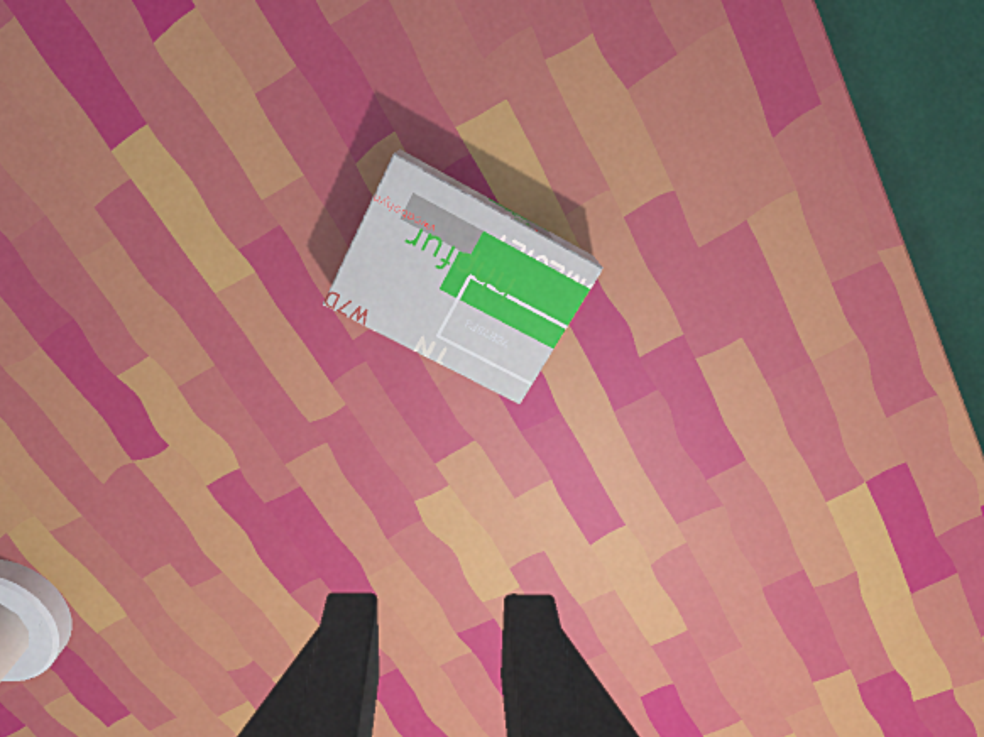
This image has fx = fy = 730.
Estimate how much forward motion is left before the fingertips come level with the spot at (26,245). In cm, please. Roughly 32.6 cm.
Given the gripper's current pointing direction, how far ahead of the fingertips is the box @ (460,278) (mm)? Roughly 284 mm.
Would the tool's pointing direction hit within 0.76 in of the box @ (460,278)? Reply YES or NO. YES.
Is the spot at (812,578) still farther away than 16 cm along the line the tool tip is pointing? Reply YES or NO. YES.
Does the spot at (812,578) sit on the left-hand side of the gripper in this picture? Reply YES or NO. NO.
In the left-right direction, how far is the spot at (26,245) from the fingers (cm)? 23.5 cm to the left.
